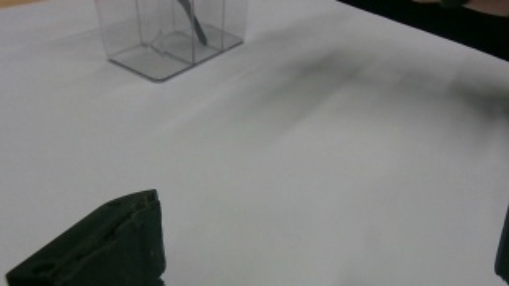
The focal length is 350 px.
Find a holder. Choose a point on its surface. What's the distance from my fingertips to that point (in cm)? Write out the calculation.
Where the fingertips would meet: at (327, 217), depth ≈ 11.4 cm
Holder: at (168, 37), depth ≈ 27.1 cm
Ahead = object depth − fingertip depth = 27.1 − 11.4 = 15.7 cm
Right of the fingertips ≈ -11.0 cm
Down from the fingertips ≈ -12.9 cm
Distance = √(ahead² + right² + down²) = √(15.7² + (-11.0)² + (-12.9)²) = 23.1 cm
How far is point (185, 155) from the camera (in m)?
0.23
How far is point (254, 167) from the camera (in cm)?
23.1
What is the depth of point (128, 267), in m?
0.07
